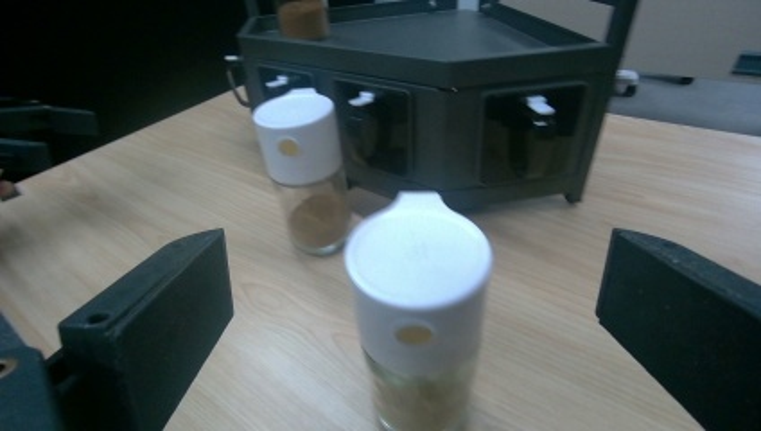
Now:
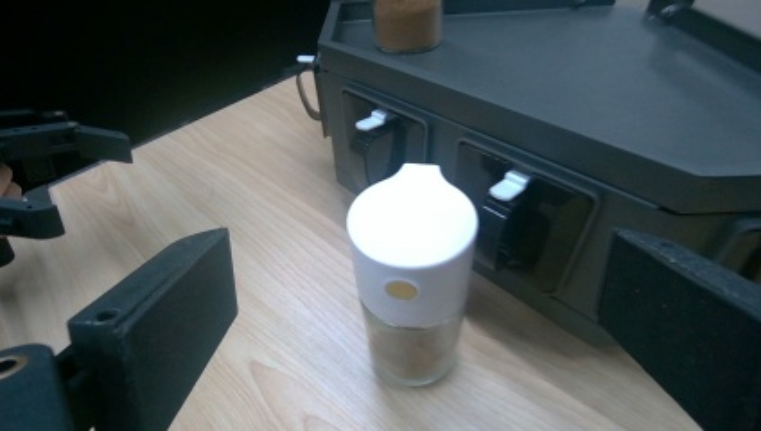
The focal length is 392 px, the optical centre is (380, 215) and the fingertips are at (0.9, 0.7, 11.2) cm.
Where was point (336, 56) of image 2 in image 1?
[251, 44]
